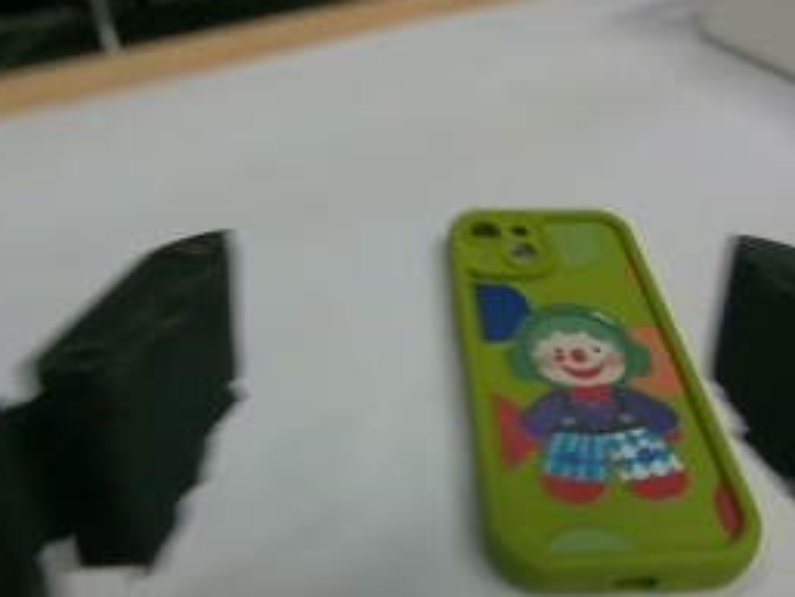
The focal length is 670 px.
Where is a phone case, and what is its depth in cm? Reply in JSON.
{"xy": [614, 490], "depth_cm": 18.8}
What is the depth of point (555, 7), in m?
0.486
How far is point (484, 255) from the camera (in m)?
0.262
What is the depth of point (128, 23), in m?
1.937
